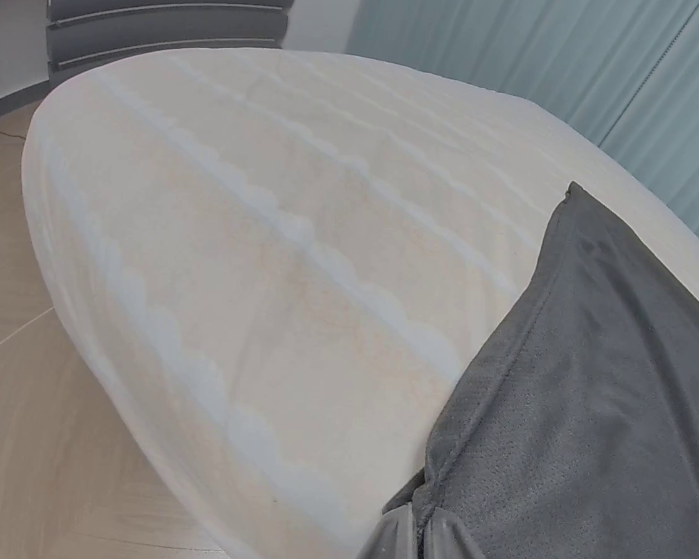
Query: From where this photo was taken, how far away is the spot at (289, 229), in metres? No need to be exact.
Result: 0.16 m.
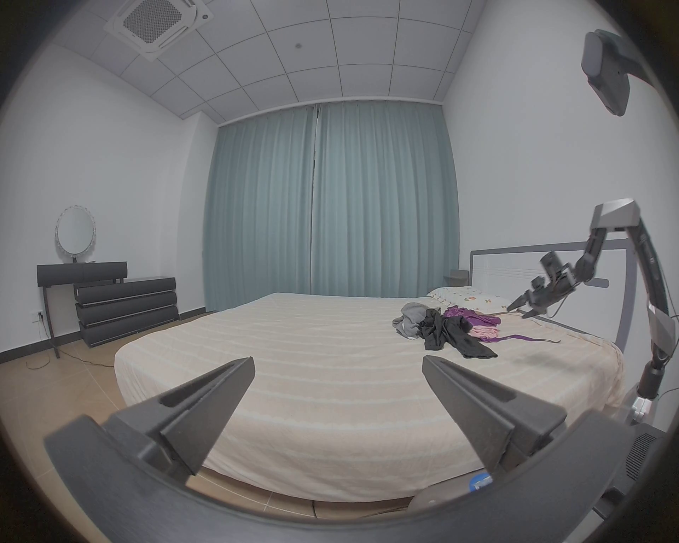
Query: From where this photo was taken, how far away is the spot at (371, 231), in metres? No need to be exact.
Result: 1.96 m.
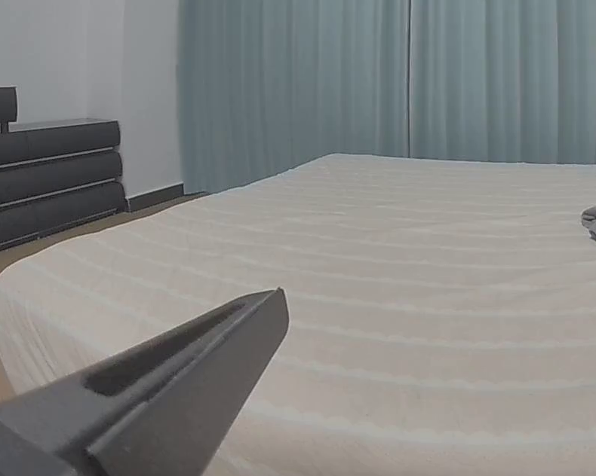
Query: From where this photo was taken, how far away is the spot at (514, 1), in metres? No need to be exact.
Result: 1.43 m.
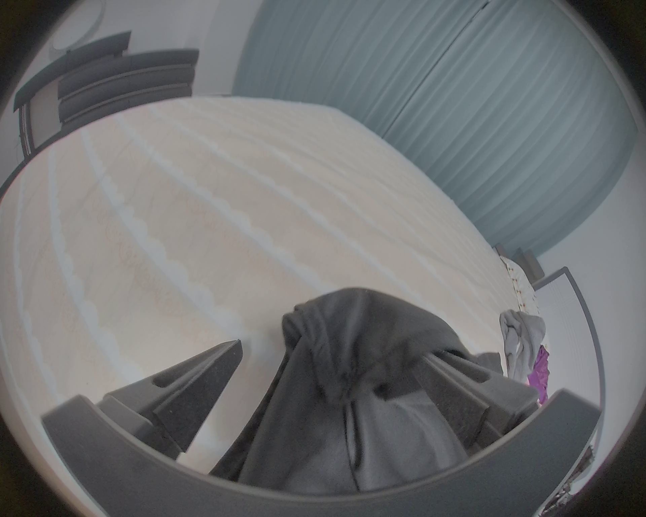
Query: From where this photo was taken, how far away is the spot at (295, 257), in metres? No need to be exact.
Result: 0.17 m.
